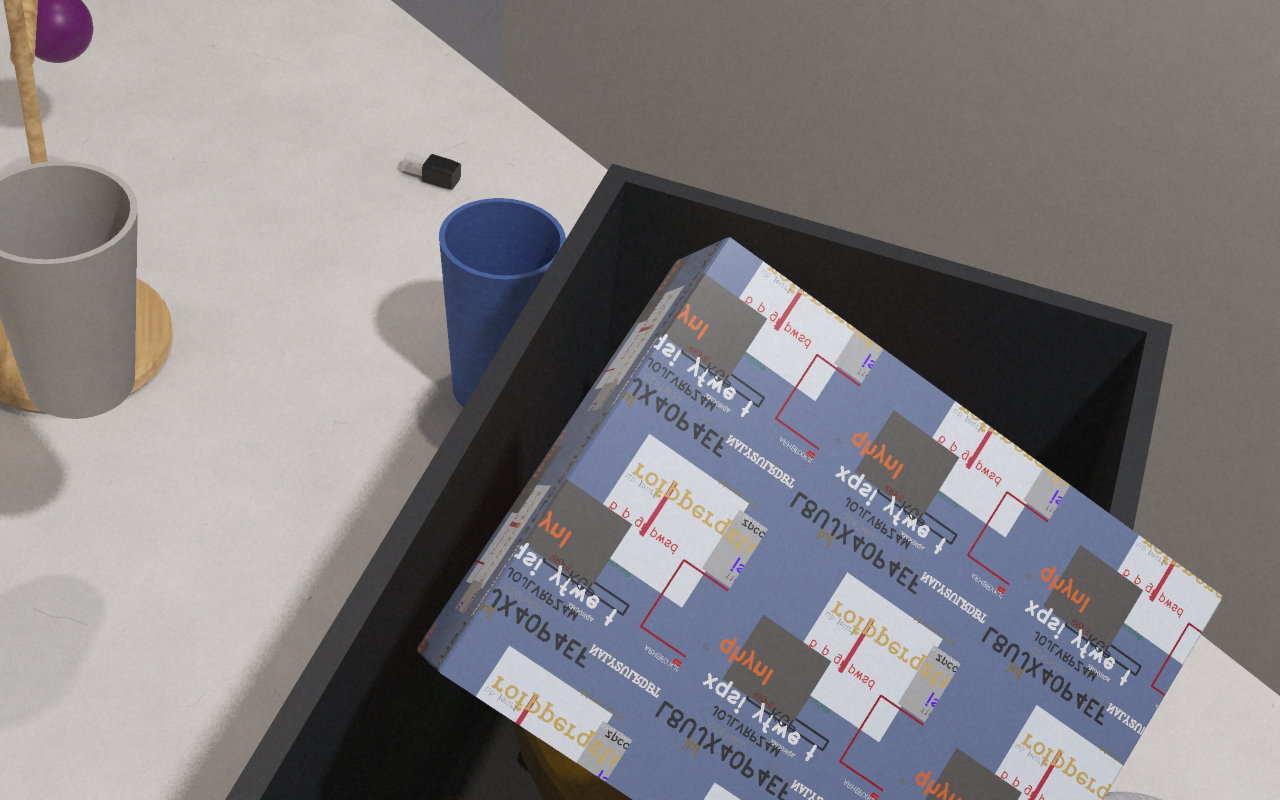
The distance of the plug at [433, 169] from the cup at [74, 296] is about 42.4 centimetres.
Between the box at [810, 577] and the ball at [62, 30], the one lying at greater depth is the ball.
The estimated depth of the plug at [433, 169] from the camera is 115.4 centimetres.
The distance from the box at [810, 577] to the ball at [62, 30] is 67.2 centimetres.
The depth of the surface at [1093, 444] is 83.7 centimetres.
